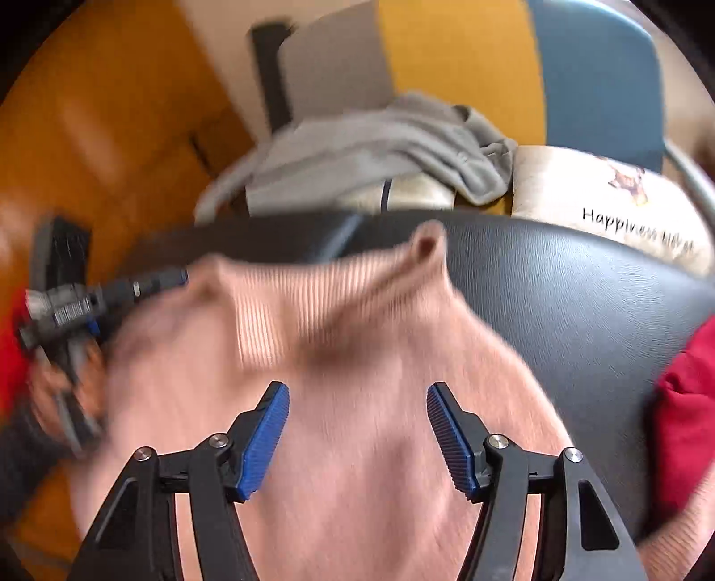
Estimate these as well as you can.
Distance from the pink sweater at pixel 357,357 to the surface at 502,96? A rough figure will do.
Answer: Approx. 66 cm.
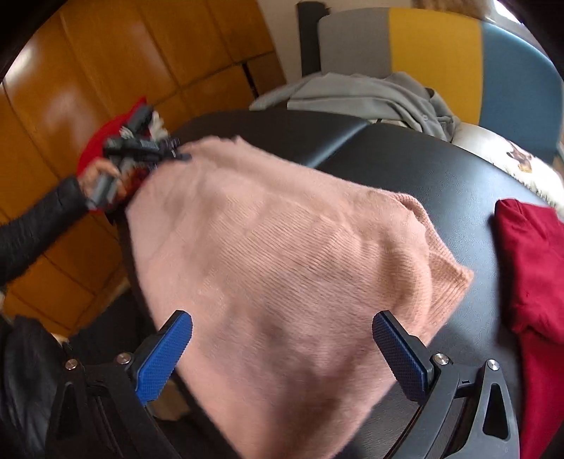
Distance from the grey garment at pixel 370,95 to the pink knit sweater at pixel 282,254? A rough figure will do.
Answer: Approx. 69 cm.
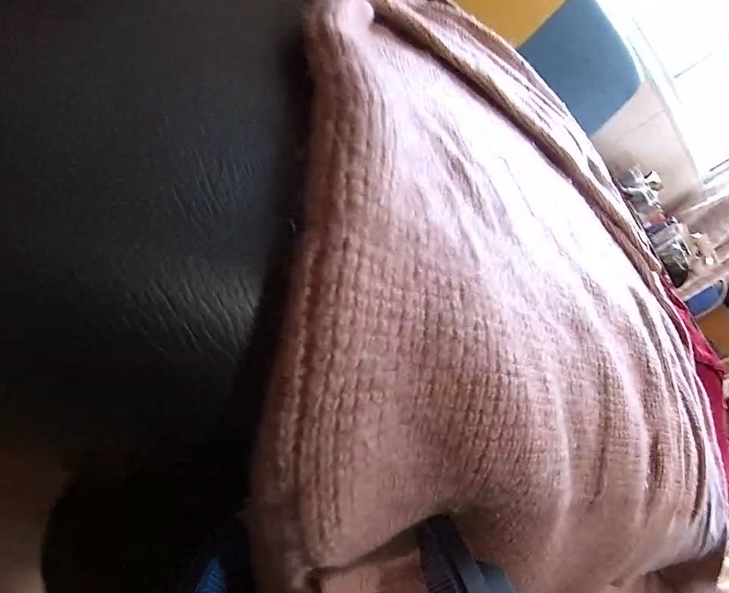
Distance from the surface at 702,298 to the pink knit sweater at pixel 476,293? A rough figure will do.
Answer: Approx. 245 cm.
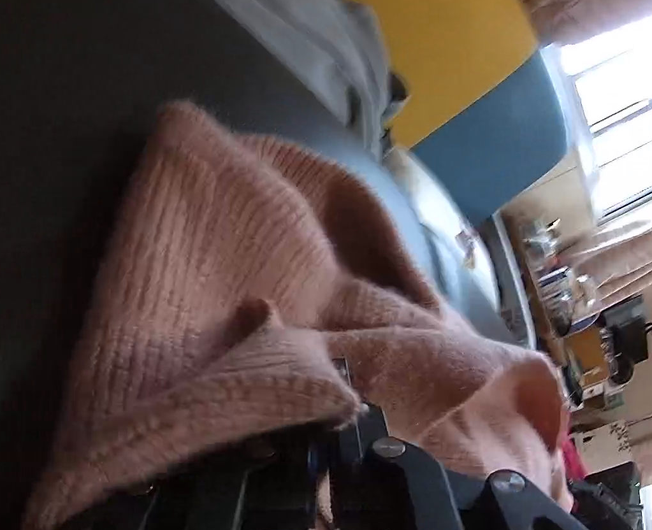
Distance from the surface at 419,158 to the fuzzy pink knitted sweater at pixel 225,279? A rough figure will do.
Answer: Approx. 88 cm.
